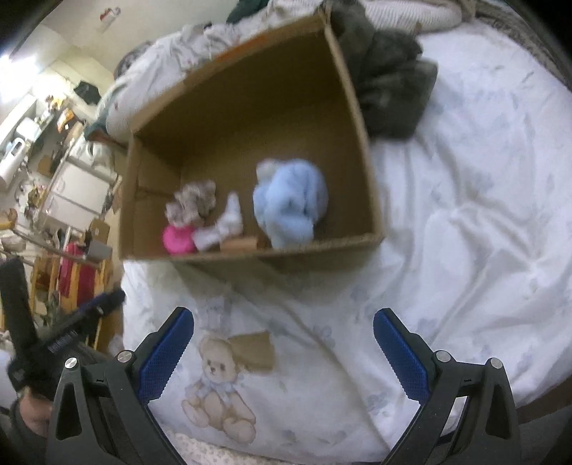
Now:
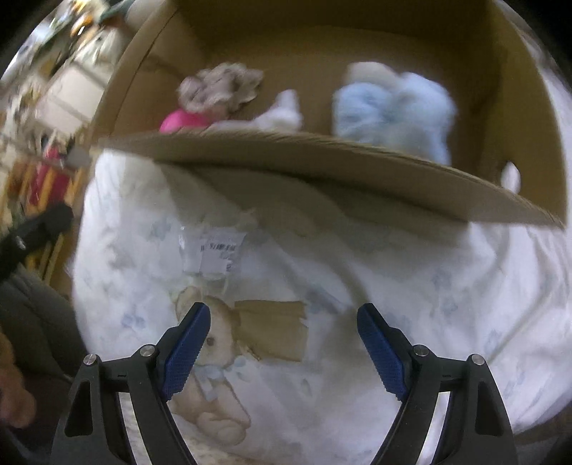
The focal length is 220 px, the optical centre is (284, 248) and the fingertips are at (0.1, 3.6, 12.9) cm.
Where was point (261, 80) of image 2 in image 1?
[215, 188]
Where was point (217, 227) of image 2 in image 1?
[213, 297]
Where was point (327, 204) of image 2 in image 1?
[267, 268]
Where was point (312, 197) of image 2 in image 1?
[258, 266]
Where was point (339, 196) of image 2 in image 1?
[273, 261]
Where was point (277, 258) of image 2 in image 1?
[248, 308]
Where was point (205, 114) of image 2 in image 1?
[187, 227]
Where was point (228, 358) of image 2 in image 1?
[234, 375]
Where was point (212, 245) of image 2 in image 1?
[211, 308]
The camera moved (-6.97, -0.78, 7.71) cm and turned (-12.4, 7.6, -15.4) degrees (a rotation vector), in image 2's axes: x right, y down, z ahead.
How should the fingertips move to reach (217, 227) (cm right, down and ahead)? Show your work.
Match in image 1: (213, 297)
Lens distortion: too large to triangulate
Estimated depth ≈ 15.4 cm
Right of the camera = (x − centre x) × depth ÷ focal length = (217 − 284) × 15.4 ÷ 220 = -4.7 cm
Down from the camera = (y − centre y) × depth ÷ focal length = (227 − 248) × 15.4 ÷ 220 = -1.5 cm
From the fingertips = (right, down, depth) − fingertips = (-4.7, -1.5, 15.4) − (0.1, 3.6, 12.9) = (-4.8, -5.1, 2.5) cm
Between the fingers? no
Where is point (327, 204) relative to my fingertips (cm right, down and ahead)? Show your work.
Match in image 1: (267, 268)
Lens distortion: small
Without the rotation = (267, 268) rotated by (12.4, -7.6, 15.4) degrees = (239, 211)
Disparity in x = 239 − 327 = -88 px
Pixels from centre = 239 − 284 = -45 px
Depth = (focal length × move right − pixels from centre × move ahead) ÷ disparity = (220 × (-6.97) − (-45) × 7.71) ÷ (-88) = (-1533.4 − (-346.95)) ÷ (-88) = -1186.45 ÷ (-88) = 13.5 cm
Right of the camera = (x − centre x) × depth ÷ focal length = (327 − 284) × 13.5 ÷ 220 = 2.6 cm
Down from the camera = (y − centre y) × depth ÷ focal length = (204 − 248) × 13.5 ÷ 220 = -2.7 cm
From the fingertips = (right, down, depth) − fingertips = (2.6, -2.7, 13.5) − (0.1, 3.6, 12.9) = (2.5, -6.3, 0.6) cm
Between the fingers? no
